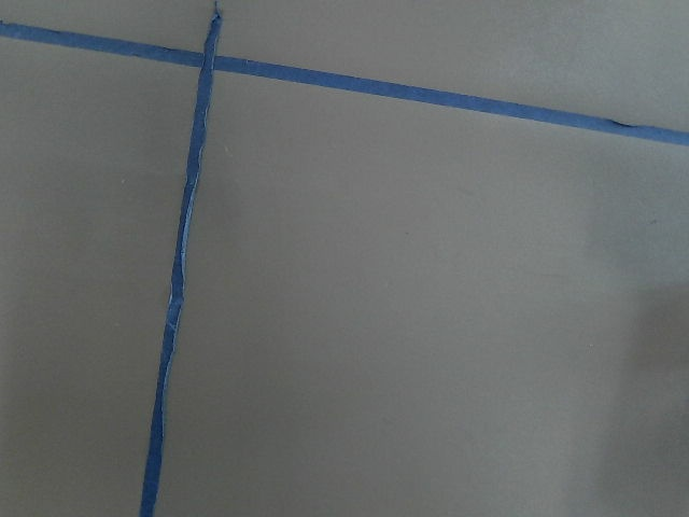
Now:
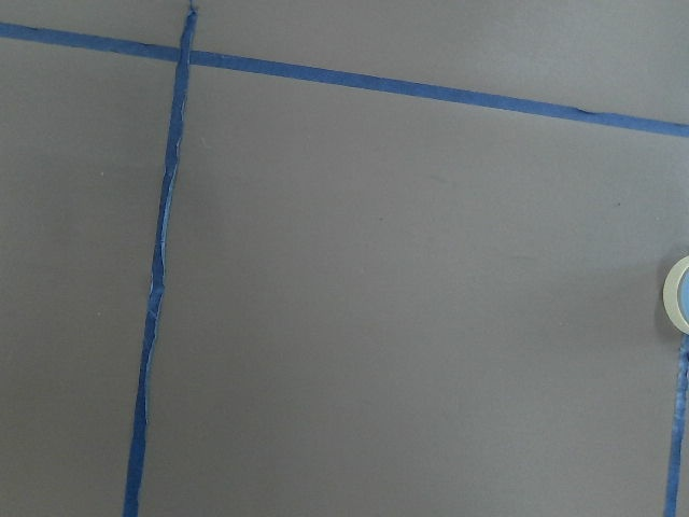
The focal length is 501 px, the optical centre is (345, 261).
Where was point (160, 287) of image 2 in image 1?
[180, 298]
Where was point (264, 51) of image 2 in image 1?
[290, 57]
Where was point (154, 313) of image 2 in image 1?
[173, 326]
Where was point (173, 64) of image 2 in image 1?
[197, 69]
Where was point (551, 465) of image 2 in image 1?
[577, 491]
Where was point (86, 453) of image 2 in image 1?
[101, 467]
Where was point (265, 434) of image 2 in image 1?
[283, 452]
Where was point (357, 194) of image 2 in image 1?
[383, 206]
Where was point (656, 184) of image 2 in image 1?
out of view
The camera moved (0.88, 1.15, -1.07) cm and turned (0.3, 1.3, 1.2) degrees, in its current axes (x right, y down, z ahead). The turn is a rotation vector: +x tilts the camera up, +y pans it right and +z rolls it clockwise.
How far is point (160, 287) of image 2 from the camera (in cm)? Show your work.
Match in image 1: (180, 298)
Lens distortion: small
With the camera's turn undone = (180, 298) rotated by (-0.3, -1.3, -1.2) degrees = (168, 305)
Disparity in y = 305 - 287 = 18 px
Pixels from centre = 305 - 261 = 44 px
Depth = (focal length * move down - pixels from centre * move ahead) / disparity = (501 * 1.15 - 44 * (-1.07)) / 18 = (576.15 - (-47.08)) / 18 = 623.23 / 18 = 34.6 cm
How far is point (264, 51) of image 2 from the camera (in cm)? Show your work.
Match in image 1: (290, 57)
Lens distortion: small
With the camera's turn undone = (290, 57) rotated by (-0.3, -1.3, -1.2) degrees = (274, 61)
Disparity in x = 274 - 264 = 10 px
Pixels from centre = 274 - 345 = -71 px
Depth = (focal length * move right - pixels from centre * move ahead) / disparity = (501 * 0.88 - (-71) * (-1.07)) / 10 = (440.88 - 75.97) / 10 = 364.91 / 10 = 36.5 cm
